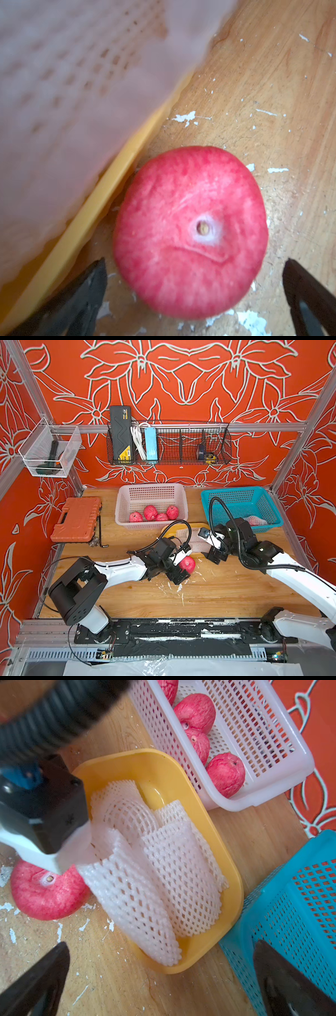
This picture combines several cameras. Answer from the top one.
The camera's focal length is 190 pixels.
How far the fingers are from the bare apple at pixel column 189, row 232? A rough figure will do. 3 centimeters
